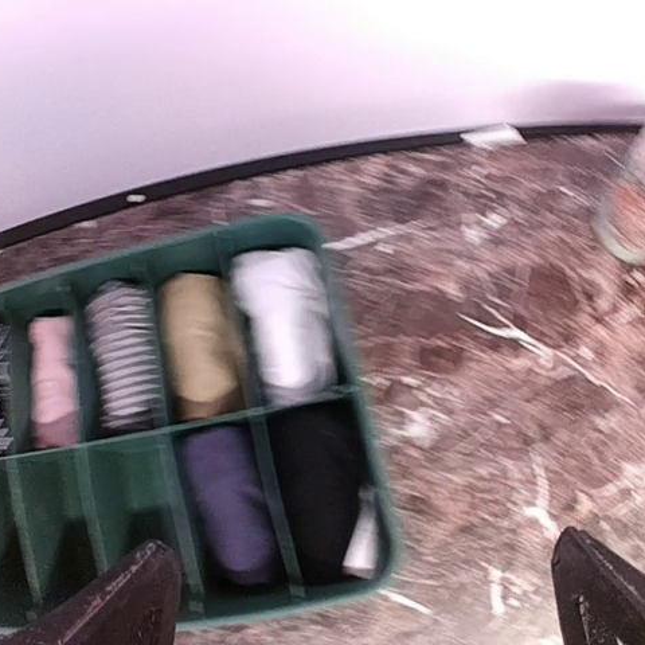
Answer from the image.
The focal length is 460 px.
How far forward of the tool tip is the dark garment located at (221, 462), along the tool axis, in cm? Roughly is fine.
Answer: Approximately 14cm
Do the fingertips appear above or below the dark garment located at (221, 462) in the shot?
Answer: Below
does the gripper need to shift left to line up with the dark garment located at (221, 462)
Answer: Yes
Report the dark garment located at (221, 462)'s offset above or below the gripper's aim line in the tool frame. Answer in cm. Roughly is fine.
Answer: Down 9cm
